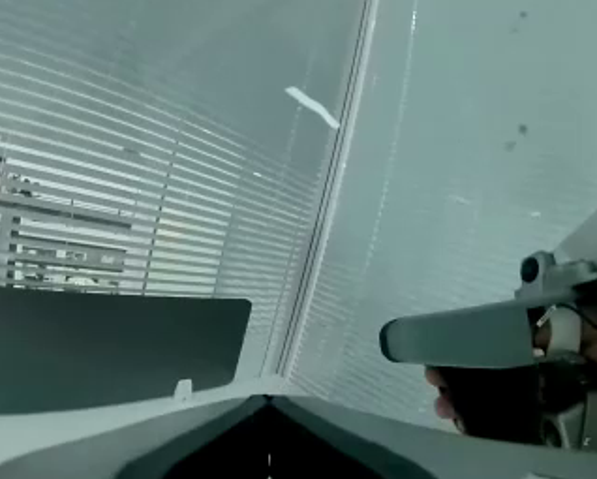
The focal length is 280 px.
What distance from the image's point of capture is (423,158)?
0.699 meters

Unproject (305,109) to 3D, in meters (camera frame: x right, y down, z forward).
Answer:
(0.022, -0.354, 0.744)

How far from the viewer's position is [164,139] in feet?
1.576

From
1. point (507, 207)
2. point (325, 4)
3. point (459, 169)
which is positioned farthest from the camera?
point (325, 4)

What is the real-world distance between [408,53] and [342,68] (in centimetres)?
20.5

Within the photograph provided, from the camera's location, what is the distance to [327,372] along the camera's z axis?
0.751 metres

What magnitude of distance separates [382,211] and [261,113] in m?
0.394

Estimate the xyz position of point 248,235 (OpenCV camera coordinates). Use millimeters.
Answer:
(-120, -10, 676)

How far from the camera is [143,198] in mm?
472

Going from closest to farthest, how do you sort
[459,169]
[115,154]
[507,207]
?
[115,154]
[507,207]
[459,169]

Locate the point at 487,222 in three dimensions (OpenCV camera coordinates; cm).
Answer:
(42.0, -4.2, 57.9)

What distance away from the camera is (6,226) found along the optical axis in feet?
0.975

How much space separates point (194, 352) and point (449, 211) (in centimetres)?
66.6

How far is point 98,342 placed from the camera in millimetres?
401

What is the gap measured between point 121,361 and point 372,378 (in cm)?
58.7

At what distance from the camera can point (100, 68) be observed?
0.365 meters

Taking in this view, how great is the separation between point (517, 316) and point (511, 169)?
0.627 metres

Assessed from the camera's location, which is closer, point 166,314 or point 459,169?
point 166,314

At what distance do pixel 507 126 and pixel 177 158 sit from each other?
730 millimetres

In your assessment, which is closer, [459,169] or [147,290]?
[147,290]

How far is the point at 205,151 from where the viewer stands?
55.1 cm

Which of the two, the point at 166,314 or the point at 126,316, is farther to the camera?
the point at 166,314

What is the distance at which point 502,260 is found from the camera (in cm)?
54.7
